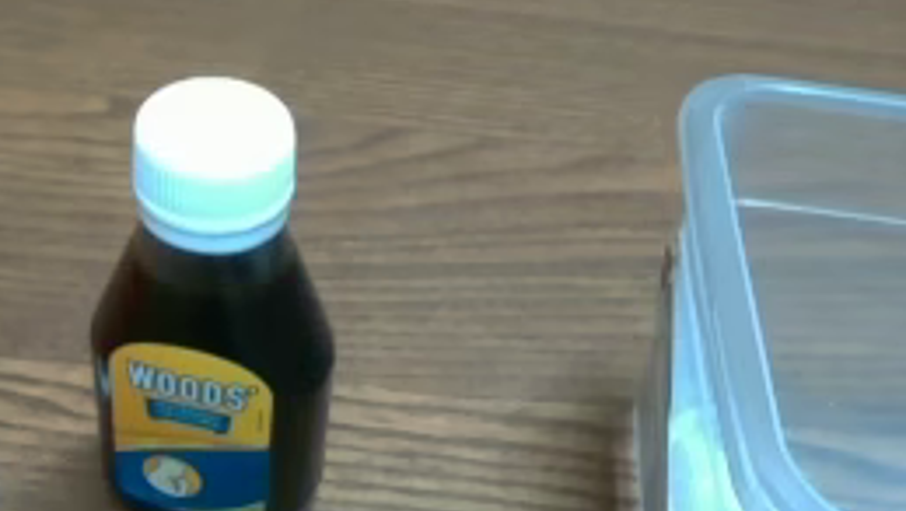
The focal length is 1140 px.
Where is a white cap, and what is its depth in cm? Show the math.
Pixel: (211, 173)
Endpoints: (215, 78), (215, 250)
Span in the image = 250 - 78 = 172 px
Real span: about 3.3 cm
Distance = focal length * real span / span in the image = 1140 * 3.3 / 172 = 21.9 cm
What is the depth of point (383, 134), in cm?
39.9
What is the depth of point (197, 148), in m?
0.203
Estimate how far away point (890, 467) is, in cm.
30.7
